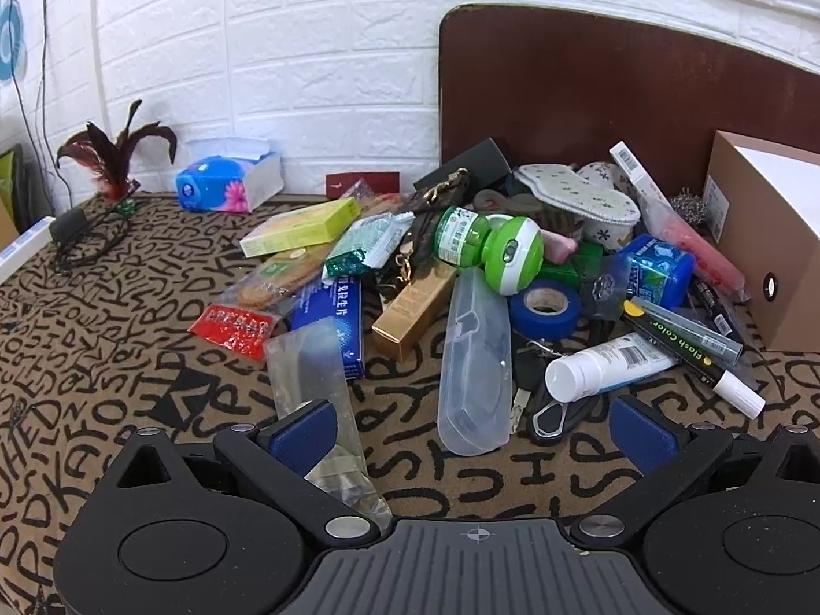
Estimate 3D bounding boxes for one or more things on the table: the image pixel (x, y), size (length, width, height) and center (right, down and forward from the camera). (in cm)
clear plastic case: [474, 415], [13.4, 4.4, 4.1], [4.6, 3.4, 28.5] cm
white tube: [617, 363], [10.7, 3.1, 4.3], [13.6, 4.2, 26.3] cm

